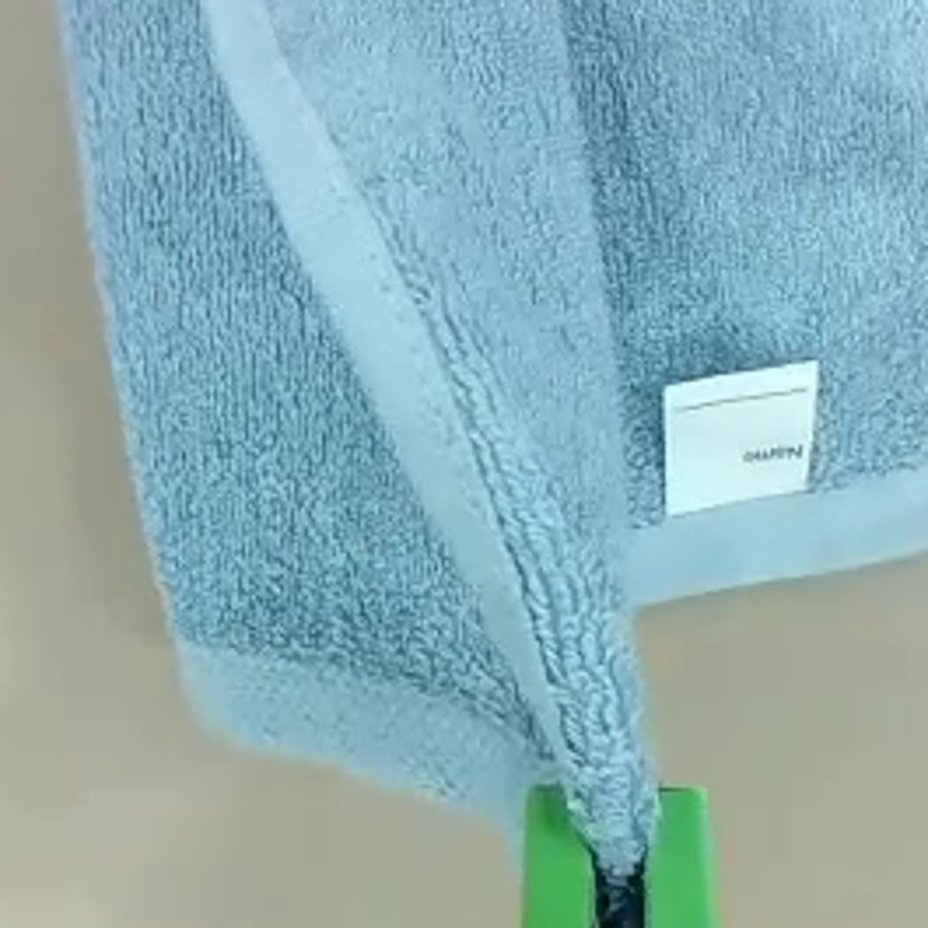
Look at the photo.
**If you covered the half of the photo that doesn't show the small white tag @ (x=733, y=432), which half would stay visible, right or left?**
right

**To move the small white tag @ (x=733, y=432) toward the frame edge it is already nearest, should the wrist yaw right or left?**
left

